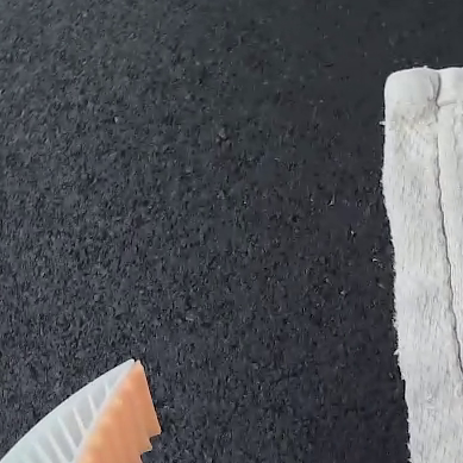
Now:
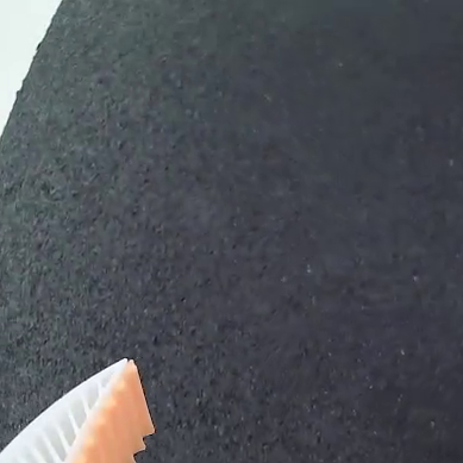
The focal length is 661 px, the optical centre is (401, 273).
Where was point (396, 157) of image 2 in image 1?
[333, 332]
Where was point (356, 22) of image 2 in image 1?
[246, 28]
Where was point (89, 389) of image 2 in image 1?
on the gripper
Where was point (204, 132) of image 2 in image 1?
[29, 317]
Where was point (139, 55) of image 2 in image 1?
out of view
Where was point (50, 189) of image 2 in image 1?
out of view
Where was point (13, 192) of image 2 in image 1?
out of view
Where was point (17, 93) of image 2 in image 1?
out of view
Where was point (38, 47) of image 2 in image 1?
out of view
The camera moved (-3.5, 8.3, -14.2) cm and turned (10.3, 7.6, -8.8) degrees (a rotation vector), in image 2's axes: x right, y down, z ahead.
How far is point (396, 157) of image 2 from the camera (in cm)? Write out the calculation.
Match in image 1: (333, 332)
Lens distortion: small
With the camera's turn undone = (333, 332) rotated by (-10.3, -7.6, 8.8) degrees = (221, 439)
Parallax in y = 439 - 157 = 282 px
Pixels from centre = 439 - 273 = 166 px
Depth = (focal length * move down - pixels from centre * move ahead) / parallax = (661 * 8.3 - 166 * (-14.2)) / 282 = (5486.3 - (-2357.2)) / 282 = 7843.5 / 282 = 27.8 cm
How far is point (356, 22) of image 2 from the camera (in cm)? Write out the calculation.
Match in image 1: (246, 28)
Lens distortion: too large to triangulate
Depth: about 31.6 cm
